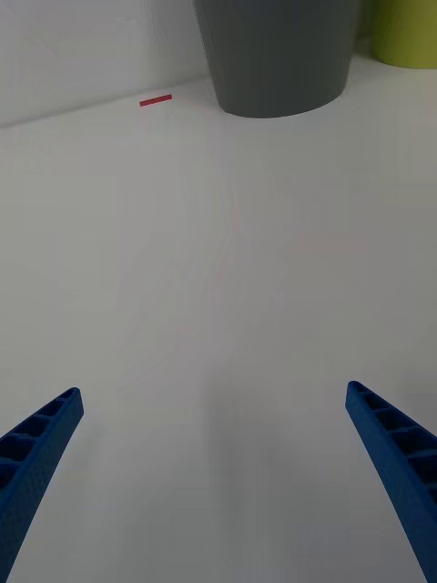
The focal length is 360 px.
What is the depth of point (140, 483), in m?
0.17
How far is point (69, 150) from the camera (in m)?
0.43
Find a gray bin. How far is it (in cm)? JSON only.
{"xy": [250, 57], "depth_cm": 35.7}
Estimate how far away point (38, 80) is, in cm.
48.9
